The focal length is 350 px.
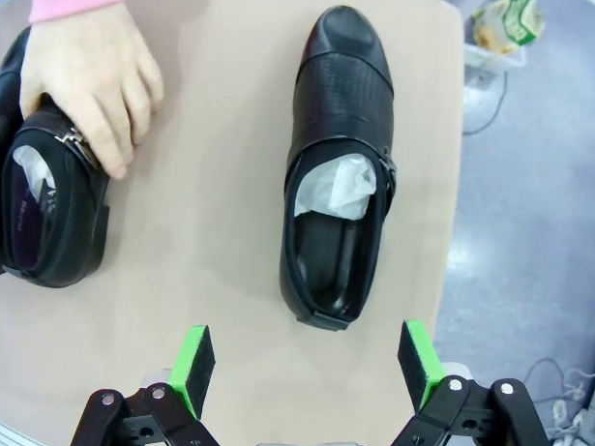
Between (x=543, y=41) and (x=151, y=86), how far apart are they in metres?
1.718

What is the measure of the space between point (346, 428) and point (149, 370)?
0.681ft

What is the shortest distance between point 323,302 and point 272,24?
0.258 m

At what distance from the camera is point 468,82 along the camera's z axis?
119.1cm

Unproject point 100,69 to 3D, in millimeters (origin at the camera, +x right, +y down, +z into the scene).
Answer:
(-150, -118, 220)

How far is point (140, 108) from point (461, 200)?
1185 mm

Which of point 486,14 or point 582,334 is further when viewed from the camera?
point 582,334

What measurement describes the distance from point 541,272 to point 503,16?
40.01 inches

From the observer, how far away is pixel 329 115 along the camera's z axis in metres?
0.223

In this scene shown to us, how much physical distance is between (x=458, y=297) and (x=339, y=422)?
104.1cm

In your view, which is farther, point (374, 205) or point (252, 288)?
point (252, 288)

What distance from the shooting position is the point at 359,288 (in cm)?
23.6

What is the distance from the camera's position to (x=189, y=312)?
1.009 ft

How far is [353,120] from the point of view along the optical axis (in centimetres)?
21.9

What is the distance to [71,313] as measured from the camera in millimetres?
305

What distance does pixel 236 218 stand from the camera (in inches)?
12.03

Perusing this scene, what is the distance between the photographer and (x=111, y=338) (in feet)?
1.007

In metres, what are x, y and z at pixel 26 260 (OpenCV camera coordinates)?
(-0.211, 0.028, 0.215)

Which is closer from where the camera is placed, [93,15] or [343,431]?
[93,15]

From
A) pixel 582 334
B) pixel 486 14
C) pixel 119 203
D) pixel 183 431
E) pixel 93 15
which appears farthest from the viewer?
pixel 582 334

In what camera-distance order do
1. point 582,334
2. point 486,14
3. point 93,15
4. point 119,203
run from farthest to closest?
point 582,334
point 486,14
point 119,203
point 93,15

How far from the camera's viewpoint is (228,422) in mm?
311

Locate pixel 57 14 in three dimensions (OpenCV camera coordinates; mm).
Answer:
(-180, -158, 185)
